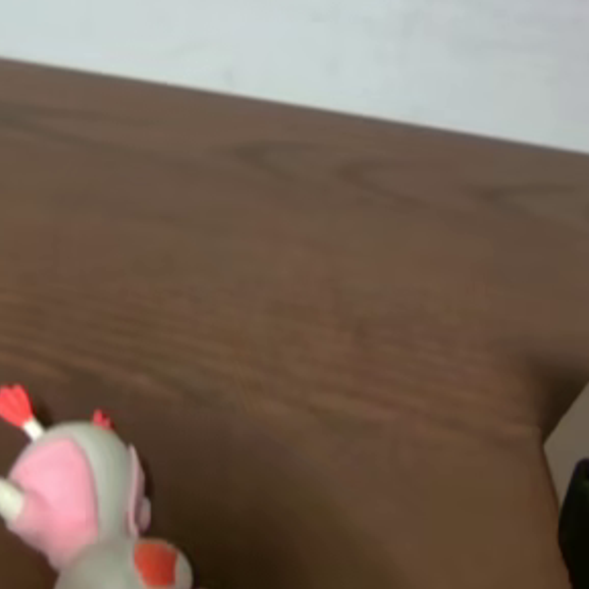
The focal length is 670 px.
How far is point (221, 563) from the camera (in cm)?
28.3
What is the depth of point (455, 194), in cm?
52.3
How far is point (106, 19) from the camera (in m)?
0.574
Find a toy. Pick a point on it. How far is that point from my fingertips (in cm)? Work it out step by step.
Where the fingertips would meet: pixel (230, 494), depth ~ 9.5 cm
Toy: pixel (66, 500), depth ~ 24.6 cm
Forward = object depth - fingertip depth = 24.6 - 9.5 = 15.1 cm
Right of the fingertips ~ -6.3 cm
Down from the fingertips ~ 5.6 cm
Straight-line distance = sqrt(forward**2 + right**2 + down**2) = sqrt(15.1**2 + (-6.3)**2 + 5.6**2) = 17.3 cm
